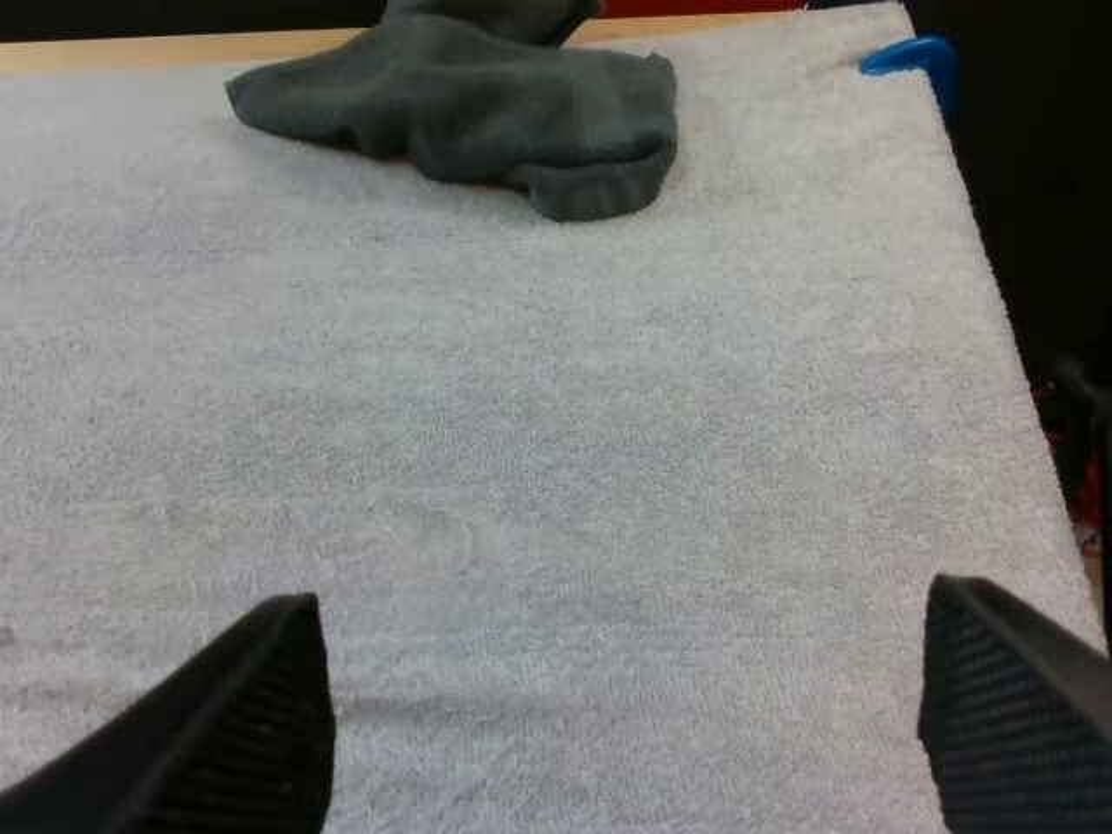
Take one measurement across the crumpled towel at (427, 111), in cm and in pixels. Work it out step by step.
True size ≈ 25.3 cm
Edges: (235, 111), (675, 111)
Apparent size = 675 − 235 = 440 px
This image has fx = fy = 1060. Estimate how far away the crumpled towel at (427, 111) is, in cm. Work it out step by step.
Depth = focal length × true size ÷ apparent size = 1060 × 25.3 ÷ 440 = 61.0 cm
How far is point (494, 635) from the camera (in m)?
0.378
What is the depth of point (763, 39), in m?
0.662
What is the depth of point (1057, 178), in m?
0.979
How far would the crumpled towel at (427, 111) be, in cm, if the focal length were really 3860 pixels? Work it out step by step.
Depth = focal length × true size ÷ apparent size = 3860 × 25.3 ÷ 440 = 221.9 cm
